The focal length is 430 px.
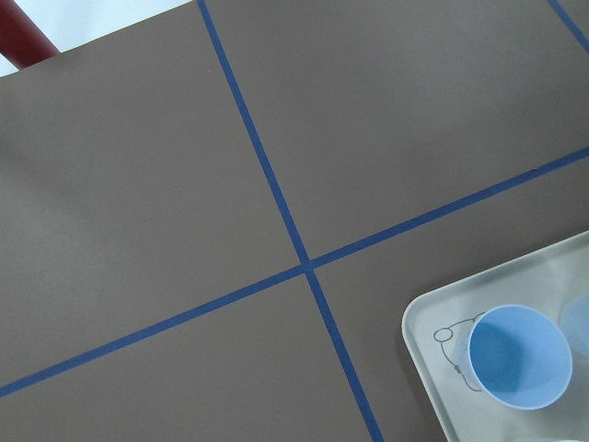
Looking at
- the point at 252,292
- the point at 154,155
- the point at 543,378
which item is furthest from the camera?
the point at 154,155

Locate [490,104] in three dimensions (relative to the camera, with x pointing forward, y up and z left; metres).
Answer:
(0.485, 0.135, -0.221)

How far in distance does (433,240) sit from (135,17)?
0.607 meters

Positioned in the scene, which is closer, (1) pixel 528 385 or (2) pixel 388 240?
(1) pixel 528 385

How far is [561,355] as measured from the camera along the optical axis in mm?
337

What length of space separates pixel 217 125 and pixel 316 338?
0.895 feet

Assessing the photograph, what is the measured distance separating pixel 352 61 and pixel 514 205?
0.826 feet

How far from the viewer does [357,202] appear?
467 mm

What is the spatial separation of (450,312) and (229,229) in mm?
245

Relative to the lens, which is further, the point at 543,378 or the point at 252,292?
the point at 252,292

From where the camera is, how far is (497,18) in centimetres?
51.9

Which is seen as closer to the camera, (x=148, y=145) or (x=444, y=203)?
(x=444, y=203)

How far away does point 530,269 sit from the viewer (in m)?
0.425

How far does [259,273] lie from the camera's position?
1.492 feet

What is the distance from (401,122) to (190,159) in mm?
248

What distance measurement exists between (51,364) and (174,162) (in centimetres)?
25.4

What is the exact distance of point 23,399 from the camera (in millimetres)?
440

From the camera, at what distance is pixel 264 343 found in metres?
0.431

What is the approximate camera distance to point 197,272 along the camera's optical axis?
1.515ft

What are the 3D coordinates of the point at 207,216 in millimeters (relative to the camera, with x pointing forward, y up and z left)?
(480, 7, 98)

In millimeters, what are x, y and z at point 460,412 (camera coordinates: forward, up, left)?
(393, -174, -152)

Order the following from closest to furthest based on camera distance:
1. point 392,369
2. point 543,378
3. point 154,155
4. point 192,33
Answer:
1. point 543,378
2. point 392,369
3. point 154,155
4. point 192,33

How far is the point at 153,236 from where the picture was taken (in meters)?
0.480
